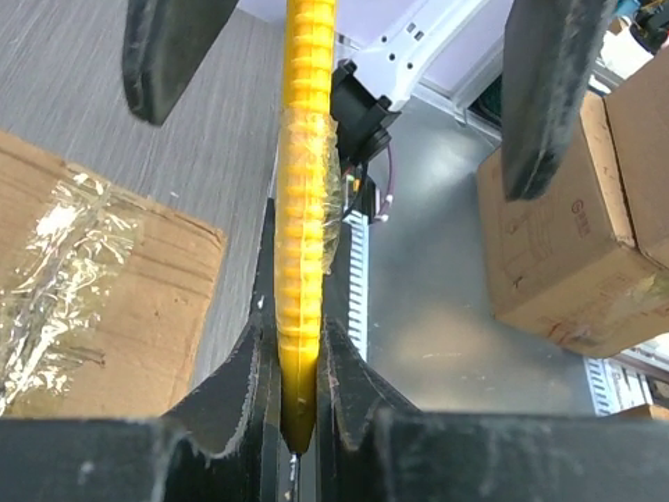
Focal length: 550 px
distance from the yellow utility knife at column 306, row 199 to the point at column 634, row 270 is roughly 56.6 cm
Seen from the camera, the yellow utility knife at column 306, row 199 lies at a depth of 10.5 cm.
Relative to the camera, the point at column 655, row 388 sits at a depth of 78.2 cm.
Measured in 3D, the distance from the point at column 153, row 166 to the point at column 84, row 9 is 22.2 cm.
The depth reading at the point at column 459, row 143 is 85.5 cm.
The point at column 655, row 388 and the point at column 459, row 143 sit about 44.9 cm from each other.
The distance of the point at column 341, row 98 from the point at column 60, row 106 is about 27.5 cm.
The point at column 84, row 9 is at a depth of 60.1 cm.
